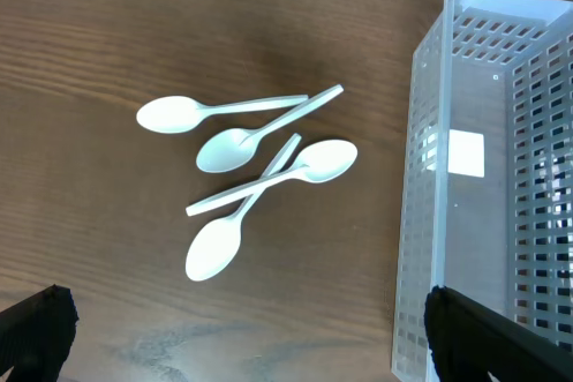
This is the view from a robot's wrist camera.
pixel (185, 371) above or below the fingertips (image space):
below
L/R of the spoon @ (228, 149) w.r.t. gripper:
left
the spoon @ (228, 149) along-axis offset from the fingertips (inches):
10
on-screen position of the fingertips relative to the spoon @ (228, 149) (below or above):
below
